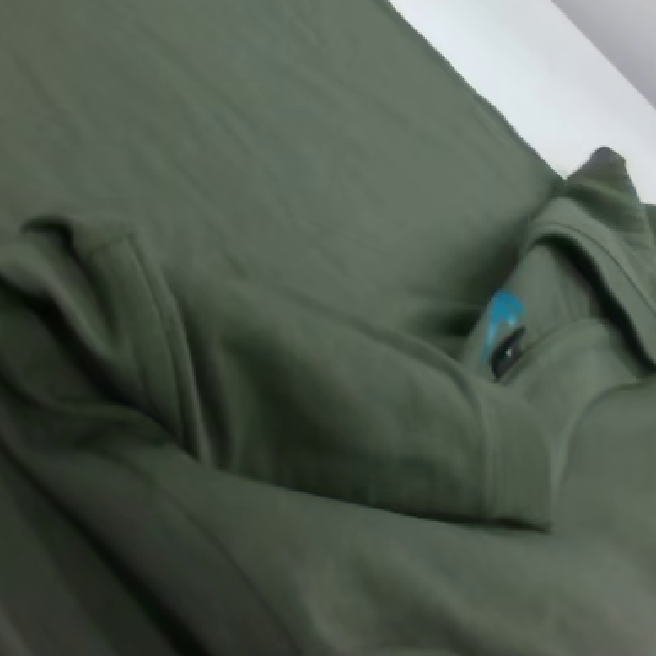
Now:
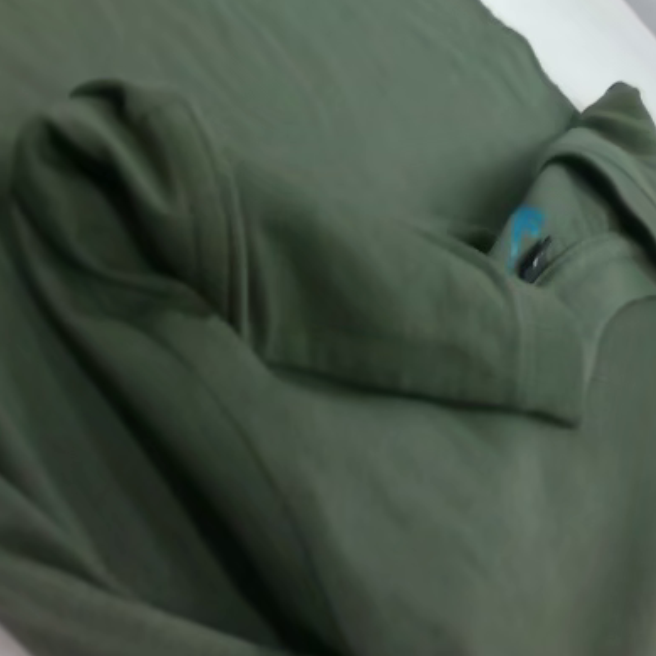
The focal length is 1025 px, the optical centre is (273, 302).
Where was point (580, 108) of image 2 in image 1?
[563, 176]
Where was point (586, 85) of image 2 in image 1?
[566, 147]
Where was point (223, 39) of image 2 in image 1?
[189, 134]
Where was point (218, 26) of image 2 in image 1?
[184, 121]
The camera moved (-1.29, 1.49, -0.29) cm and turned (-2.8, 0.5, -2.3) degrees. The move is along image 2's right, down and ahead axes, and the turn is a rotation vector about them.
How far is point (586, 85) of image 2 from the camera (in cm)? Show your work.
Match in image 1: (566, 147)
Lens distortion: small
Without the rotation = (566, 147) rotated by (2.8, -0.5, 2.3) degrees = (566, 108)
Shift in y = 108 - 85 = 23 px
Pixels from centre = 108 - 302 = -194 px
Depth = (focal length * move down - pixels from centre * move ahead) / shift = (1025 * 1.49 - (-194) * (-0.29)) / 23 = (1527.25 - 56.26) / 23 = 1470.99 / 23 = 64.0 cm
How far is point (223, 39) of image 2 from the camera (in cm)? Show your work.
Match in image 1: (189, 134)
Lens distortion: small
Without the rotation = (189, 134) rotated by (2.8, -0.5, 2.3) degrees = (187, 79)
Shift in y = 79 - 39 = 40 px
Pixels from centre = 79 - 302 = -223 px
Depth = (focal length * move down - pixels from centre * move ahead) / shift = (1025 * 1.49 - (-223) * (-0.29)) / 40 = (1527.25 - 64.67) / 40 = 1462.58 / 40 = 36.6 cm
